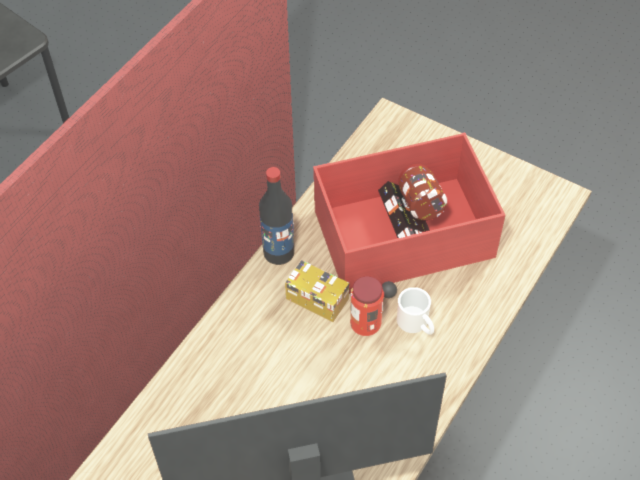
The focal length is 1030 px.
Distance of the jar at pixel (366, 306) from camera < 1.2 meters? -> no
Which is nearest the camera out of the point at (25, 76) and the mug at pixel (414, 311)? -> mug at pixel (414, 311)
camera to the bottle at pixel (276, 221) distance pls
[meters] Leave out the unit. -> 2.33
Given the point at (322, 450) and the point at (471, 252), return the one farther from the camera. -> point at (471, 252)
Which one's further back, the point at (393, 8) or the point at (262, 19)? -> point at (393, 8)
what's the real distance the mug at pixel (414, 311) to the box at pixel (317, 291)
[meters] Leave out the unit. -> 0.23
